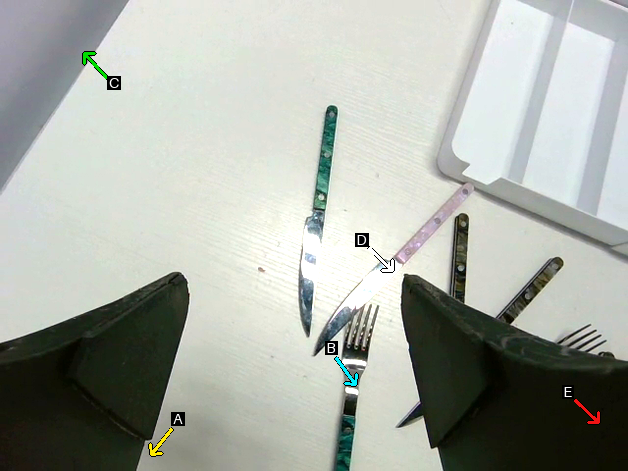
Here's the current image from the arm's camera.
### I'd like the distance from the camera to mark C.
39.8 centimetres

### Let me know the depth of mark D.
37.4 centimetres

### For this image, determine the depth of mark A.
31.8 centimetres

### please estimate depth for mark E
5.1 centimetres

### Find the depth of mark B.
34.4 centimetres

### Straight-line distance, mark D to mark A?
26.6 centimetres

